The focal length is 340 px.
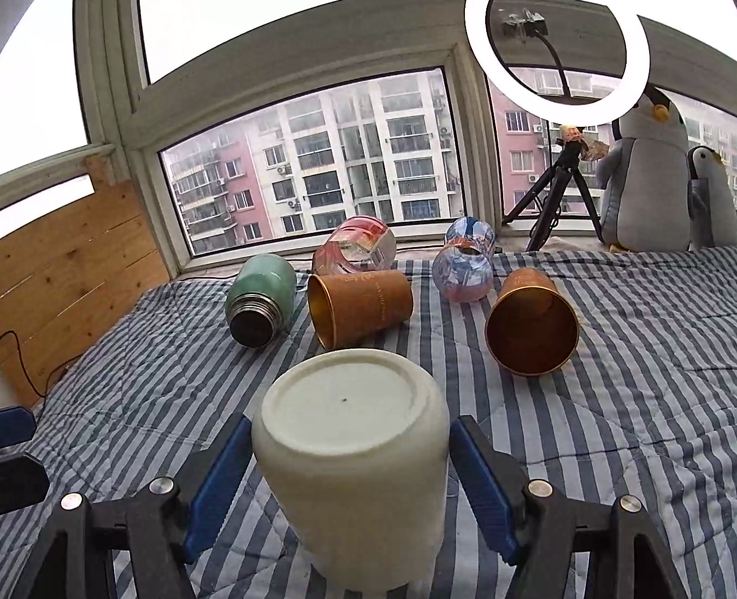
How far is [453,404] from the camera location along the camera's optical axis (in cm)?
23.3

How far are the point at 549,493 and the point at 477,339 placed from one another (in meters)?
0.236

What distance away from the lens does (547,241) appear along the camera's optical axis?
0.488 metres

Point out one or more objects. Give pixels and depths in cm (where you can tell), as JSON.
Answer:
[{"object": "wooden panel", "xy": [59, 279]}, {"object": "cream cup", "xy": [351, 476], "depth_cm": 8.3}, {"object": "pink clear jar", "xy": [357, 246]}, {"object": "striped bedspread", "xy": [649, 388]}, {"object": "copper cup", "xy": [357, 306], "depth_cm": 29.2}, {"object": "blue clear bottle", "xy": [466, 265]}]

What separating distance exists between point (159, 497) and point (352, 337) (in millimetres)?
244

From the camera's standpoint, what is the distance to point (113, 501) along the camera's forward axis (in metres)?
0.057

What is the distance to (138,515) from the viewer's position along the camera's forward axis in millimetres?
52

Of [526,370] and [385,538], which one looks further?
[526,370]

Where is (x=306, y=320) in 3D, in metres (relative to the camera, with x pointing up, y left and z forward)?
(-0.024, 0.070, 0.378)

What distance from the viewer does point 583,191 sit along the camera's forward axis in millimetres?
430

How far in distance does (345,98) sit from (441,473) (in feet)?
2.010

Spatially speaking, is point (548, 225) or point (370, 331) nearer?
point (370, 331)

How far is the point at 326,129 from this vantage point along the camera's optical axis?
57.2 cm

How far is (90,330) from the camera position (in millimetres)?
477

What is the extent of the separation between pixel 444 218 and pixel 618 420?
0.497m

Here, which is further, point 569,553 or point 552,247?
point 552,247

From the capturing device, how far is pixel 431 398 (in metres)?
0.104

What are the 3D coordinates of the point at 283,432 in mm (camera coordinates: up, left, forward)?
(-40, 26, 94)
